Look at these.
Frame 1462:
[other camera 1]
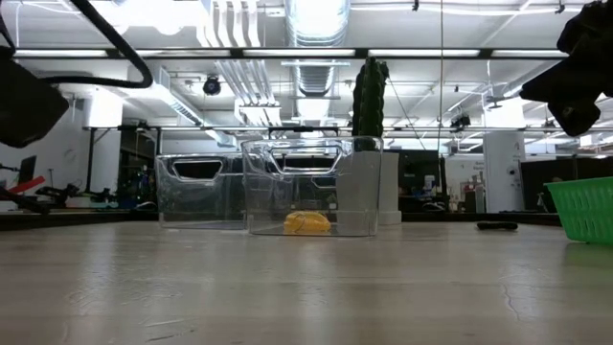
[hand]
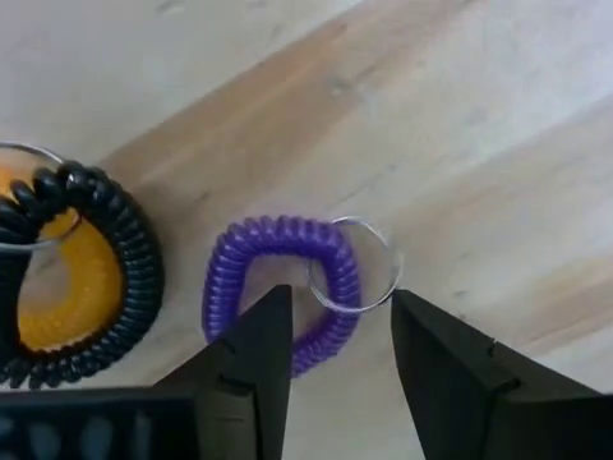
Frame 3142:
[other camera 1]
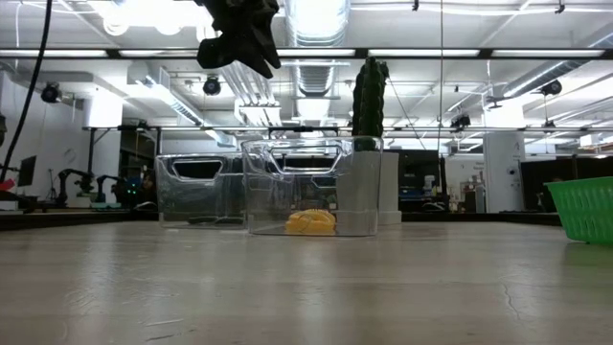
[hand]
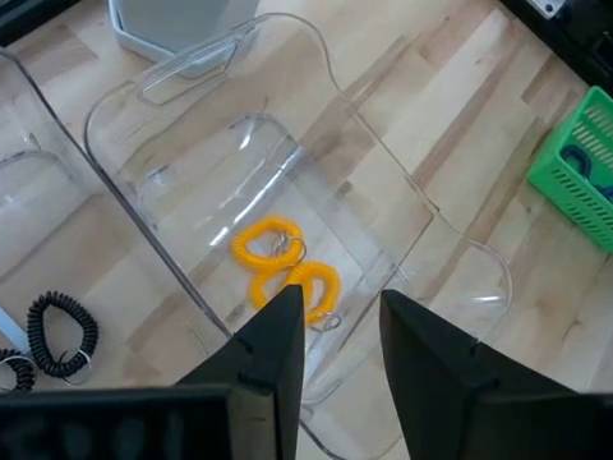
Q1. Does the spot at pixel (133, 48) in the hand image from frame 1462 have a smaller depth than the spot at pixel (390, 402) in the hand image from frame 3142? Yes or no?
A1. Yes

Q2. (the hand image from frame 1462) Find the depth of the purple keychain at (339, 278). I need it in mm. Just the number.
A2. 102

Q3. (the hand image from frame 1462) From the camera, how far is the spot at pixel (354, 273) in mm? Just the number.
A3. 103

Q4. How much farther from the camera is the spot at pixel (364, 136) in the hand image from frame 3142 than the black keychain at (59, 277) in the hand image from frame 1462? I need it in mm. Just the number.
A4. 296

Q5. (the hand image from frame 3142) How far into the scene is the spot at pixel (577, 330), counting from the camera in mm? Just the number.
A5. 406

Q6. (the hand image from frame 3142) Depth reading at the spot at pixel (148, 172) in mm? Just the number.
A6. 334

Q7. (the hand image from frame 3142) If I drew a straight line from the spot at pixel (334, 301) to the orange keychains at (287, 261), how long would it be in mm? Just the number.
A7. 50

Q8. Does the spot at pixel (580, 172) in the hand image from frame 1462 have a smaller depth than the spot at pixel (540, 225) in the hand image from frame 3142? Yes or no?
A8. Yes

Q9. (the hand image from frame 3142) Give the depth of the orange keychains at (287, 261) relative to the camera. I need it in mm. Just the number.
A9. 340

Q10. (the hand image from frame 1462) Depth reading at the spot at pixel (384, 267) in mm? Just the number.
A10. 113

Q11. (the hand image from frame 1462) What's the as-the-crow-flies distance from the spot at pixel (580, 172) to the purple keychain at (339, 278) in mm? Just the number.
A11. 68

